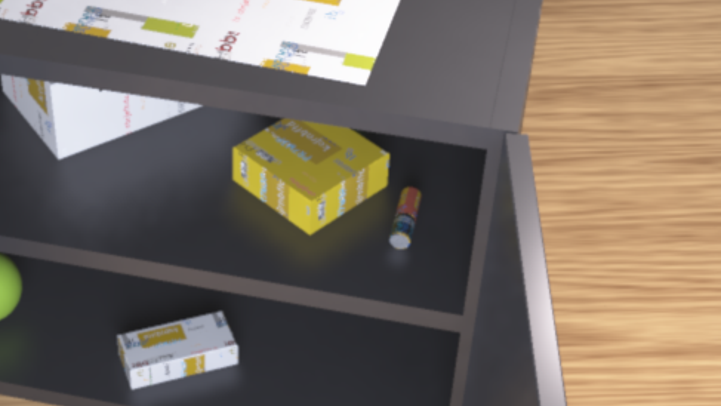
From where the picture was taken, the box at pixel x=176, y=350 is about 1123 mm away.
A straight line from the spot at pixel x=717, y=134 to the box at pixel x=176, y=350 would be 586 mm long.
Comparing how far the spot at pixel x=418, y=345 and the spot at pixel x=547, y=34 are from the camera, the nearer is the spot at pixel x=418, y=345.
The spot at pixel x=215, y=301 is at a depth of 1194 mm.
In camera coordinates, the spot at pixel x=21, y=268 has a depth of 1210 mm.
